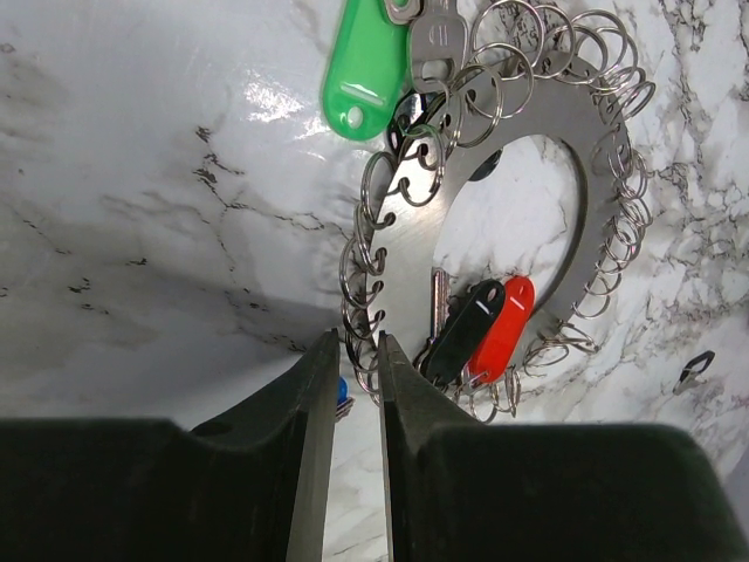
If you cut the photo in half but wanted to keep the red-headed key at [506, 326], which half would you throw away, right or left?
left
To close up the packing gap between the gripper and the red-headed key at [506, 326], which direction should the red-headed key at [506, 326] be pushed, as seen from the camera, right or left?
left
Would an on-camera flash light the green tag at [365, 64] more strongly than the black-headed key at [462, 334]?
yes
